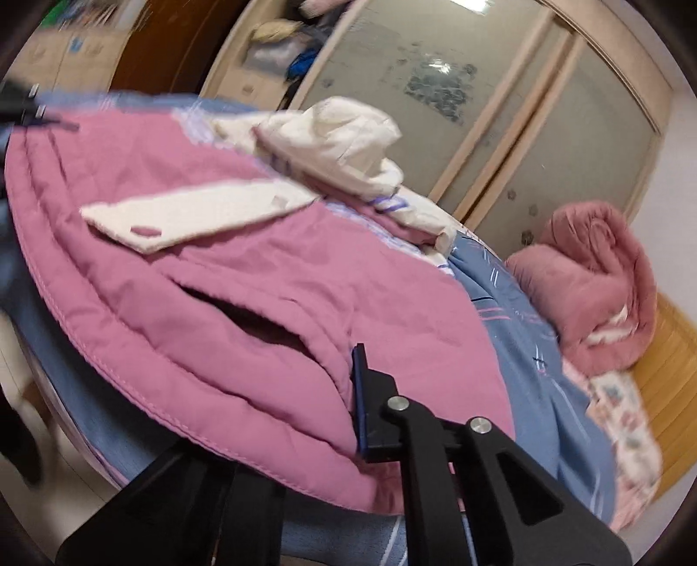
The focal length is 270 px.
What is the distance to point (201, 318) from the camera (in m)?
0.084

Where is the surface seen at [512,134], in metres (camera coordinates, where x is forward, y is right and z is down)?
(0.921, 0.778, -0.696)

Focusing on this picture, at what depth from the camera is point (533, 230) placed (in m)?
1.078

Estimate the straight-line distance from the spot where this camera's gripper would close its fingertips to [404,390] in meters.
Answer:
0.035

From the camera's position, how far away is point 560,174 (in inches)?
35.70

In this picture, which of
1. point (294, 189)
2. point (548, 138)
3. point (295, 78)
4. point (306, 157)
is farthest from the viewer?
point (295, 78)

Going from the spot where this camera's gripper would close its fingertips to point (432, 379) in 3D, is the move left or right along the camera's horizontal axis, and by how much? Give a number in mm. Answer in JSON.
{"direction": "right", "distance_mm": 51}

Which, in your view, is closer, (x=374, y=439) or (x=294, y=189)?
(x=374, y=439)

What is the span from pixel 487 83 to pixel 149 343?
1381mm

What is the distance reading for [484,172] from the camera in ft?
3.438

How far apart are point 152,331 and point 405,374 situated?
124 mm

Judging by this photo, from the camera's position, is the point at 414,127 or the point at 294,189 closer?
the point at 294,189

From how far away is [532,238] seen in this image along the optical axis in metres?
1.097

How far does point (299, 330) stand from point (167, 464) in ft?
0.245

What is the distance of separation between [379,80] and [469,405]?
4.176 feet

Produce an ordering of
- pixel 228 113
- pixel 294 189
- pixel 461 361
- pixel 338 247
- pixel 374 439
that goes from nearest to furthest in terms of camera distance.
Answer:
pixel 374 439 < pixel 461 361 < pixel 338 247 < pixel 294 189 < pixel 228 113

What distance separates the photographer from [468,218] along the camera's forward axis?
115.7cm

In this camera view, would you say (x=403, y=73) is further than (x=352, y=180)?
Yes

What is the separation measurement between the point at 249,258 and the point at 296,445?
0.114 meters

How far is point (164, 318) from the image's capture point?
0.249ft

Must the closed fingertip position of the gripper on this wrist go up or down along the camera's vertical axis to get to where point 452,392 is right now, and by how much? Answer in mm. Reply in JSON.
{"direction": "down", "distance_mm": 29}

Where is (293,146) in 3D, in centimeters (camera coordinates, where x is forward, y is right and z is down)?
(32.9, -7.0, -18.8)

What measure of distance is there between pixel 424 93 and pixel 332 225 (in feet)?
3.588

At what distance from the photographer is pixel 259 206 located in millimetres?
207

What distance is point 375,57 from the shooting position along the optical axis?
884mm

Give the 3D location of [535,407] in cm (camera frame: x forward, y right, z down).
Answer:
(21.7, 21.0, 13.5)

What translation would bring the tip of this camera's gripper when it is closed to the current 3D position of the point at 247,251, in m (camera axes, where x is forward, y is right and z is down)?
(0.027, -0.061, -0.056)
